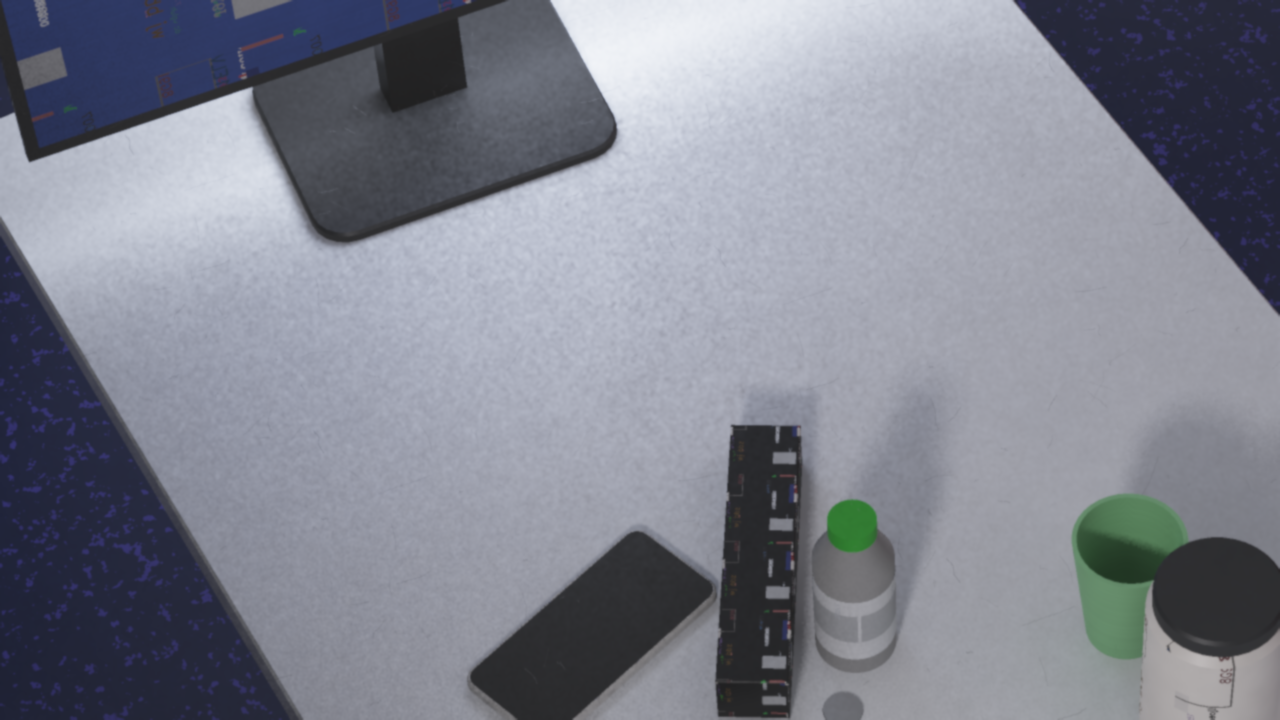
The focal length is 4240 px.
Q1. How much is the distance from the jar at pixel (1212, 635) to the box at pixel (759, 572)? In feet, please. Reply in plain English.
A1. In the real scene, the jar at pixel (1212, 635) and the box at pixel (759, 572) are separated by 1.0 feet, point to point.

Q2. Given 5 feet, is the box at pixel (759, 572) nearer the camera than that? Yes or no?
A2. no

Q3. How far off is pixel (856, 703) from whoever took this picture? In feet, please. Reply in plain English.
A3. Along the camera's viewing axis, pixel (856, 703) is 8.5 feet out.

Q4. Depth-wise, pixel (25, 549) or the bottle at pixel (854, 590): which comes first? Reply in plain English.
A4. Of the two, pixel (25, 549) and the bottle at pixel (854, 590), the one nearest the camera is the bottle at pixel (854, 590).

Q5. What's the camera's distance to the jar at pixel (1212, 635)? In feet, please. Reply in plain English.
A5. The distance between the lens and the jar at pixel (1212, 635) is 8.0 feet.

